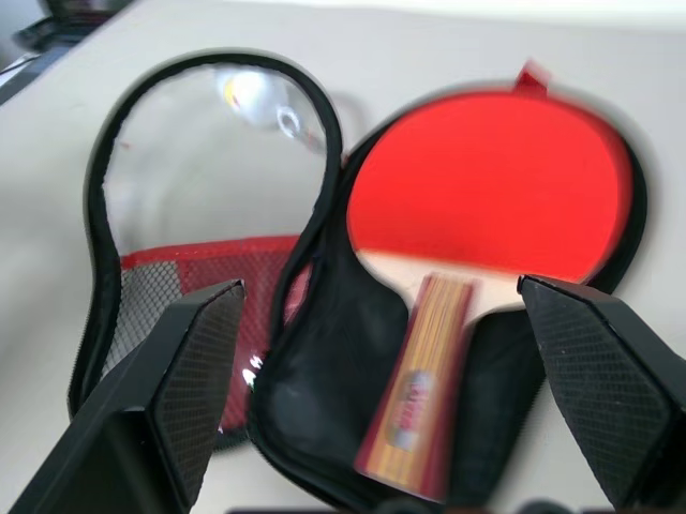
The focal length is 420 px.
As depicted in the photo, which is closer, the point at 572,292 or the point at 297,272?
the point at 572,292

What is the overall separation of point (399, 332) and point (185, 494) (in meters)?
0.161

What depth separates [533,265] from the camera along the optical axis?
219 millimetres

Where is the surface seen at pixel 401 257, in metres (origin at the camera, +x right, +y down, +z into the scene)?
(0.036, 0.000, 0.239)

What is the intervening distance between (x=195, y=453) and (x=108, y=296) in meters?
0.220

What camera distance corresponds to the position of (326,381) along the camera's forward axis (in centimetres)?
21.2

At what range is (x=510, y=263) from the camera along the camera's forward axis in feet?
0.729

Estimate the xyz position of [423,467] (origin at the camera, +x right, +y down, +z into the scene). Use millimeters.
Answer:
(35, 86, 173)

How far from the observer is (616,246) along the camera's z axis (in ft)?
0.708

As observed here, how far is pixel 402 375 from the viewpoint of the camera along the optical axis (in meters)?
0.195

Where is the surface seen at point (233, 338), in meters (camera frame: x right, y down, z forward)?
(-0.024, 0.019, 0.097)

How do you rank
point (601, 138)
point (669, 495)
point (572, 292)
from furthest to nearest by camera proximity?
point (601, 138) → point (572, 292) → point (669, 495)

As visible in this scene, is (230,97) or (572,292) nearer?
(572,292)

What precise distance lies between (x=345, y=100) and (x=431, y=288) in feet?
0.643

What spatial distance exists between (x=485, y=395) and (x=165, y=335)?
15.7 centimetres

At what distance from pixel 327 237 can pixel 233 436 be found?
0.401 ft

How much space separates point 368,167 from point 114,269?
6.96 inches

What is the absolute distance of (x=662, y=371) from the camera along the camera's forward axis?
0.064 meters

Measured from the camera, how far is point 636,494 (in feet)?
0.216

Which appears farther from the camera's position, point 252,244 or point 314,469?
point 252,244

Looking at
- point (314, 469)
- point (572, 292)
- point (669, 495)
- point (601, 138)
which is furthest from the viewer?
point (601, 138)

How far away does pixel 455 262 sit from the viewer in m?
0.229

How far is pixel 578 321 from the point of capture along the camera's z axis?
8.2 centimetres
